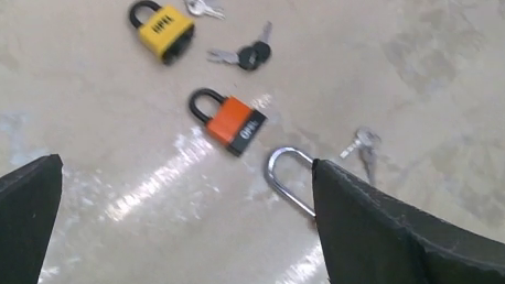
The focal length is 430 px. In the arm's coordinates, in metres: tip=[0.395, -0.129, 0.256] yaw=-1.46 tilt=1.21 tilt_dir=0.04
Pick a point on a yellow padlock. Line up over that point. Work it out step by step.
Yellow padlock: at (165, 33)
Going straight down, the gripper lands at: (144, 225)
Gap right in the picture ≈ 0.009 m
Gap up in the picture ≈ 0.173 m
Picture right, in the arm's axes = (cos(yaw), sin(yaw)) = (cos(-1.46), sin(-1.46)) = (0.111, -0.994)
Picture up, in the arm's axes = (-sin(yaw), cos(yaw)) = (0.994, 0.111)
Move = gap right × picture right + gap up × picture up = 0.009 × (0.111, -0.994) + 0.173 × (0.994, 0.111) = (0.173, 0.010) m
New position = tip + move = (0.395, -0.129) + (0.173, 0.010) = (0.568, -0.119) m
Length of the move = √(0.173² + 0.010²) = 0.173 m
Lined up to begin with (within 0.02 m)? 0.173 ≥ 0.02, so no
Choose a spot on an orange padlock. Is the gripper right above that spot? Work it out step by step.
Orange padlock: at (237, 122)
Going straight down, the gripper lands at: (144, 225)
Gap right in the picture ≈ 0.080 m
Gap up in the picture ≈ 0.092 m
Picture right, in the arm's axes = (cos(yaw), sin(yaw)) = (cos(-1.46), sin(-1.46)) = (0.111, -0.994)
Picture up, in the arm's axes = (-sin(yaw), cos(yaw)) = (0.994, 0.111)
Move = gap right × picture right + gap up × picture up = 0.080 × (0.111, -0.994) + 0.092 × (0.994, 0.111) = (0.100, -0.069) m
New position = tip + move = (0.395, -0.129) + (0.100, -0.069) = (0.495, -0.198) m
Length of the move = √(0.100² + (-0.069)²) = 0.121 m
Lined up (within 0.02 m)? 0.121 ≥ 0.02, so no
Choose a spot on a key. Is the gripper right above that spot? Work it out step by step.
Key: at (200, 6)
Going straight down, the gripper lands at: (144, 225)
Gap right in the picture ≈ 0.046 m
Gap up in the picture ≈ 0.223 m
Picture right, in the arm's axes = (cos(yaw), sin(yaw)) = (cos(-1.46), sin(-1.46)) = (0.111, -0.994)
Picture up, in the arm's axes = (-sin(yaw), cos(yaw)) = (0.994, 0.111)
Move = gap right × picture right + gap up × picture up = 0.046 × (0.111, -0.994) + 0.223 × (0.994, 0.111) = (0.227, -0.021) m
New position = tip + move = (0.395, -0.129) + (0.227, -0.021) = (0.622, -0.150) m
Length of the move = √(0.227² + (-0.021)²) = 0.228 m
Lined up (within 0.02 m)? 0.228 ≥ 0.02, so no
